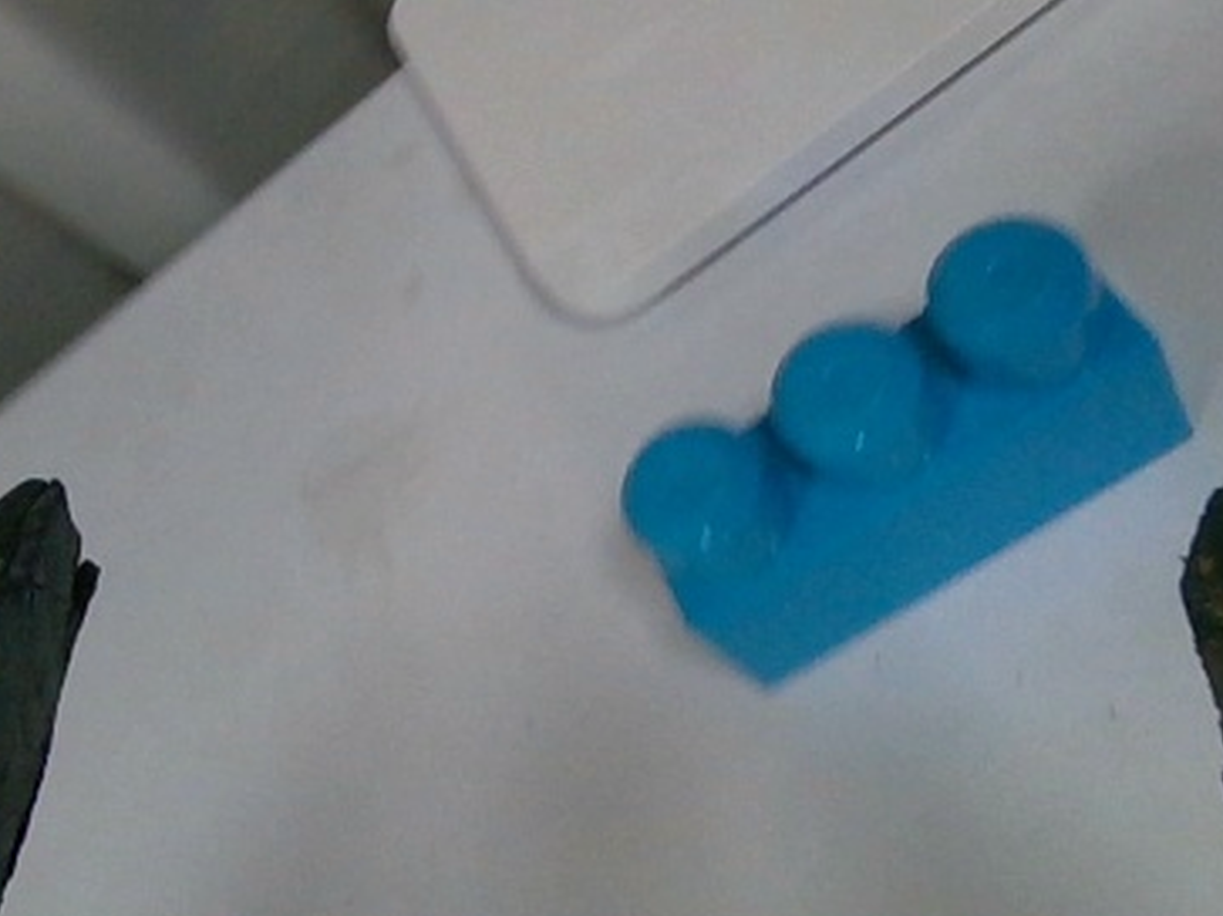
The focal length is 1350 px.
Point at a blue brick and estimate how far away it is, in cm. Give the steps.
Location: (911, 449)
Endpoints: (668, 582), (1124, 307)
Size in the image = sqrt((1124 - 668)^2 + (582 - 307)^2) = 533 px
Real size ≈ 9.5 cm
Distance = focal length * real size / size in the image = 1350 * 9.5 / 533 = 24.1 cm
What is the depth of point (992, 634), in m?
0.26
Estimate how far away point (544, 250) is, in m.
0.35
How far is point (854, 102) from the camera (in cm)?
31.9
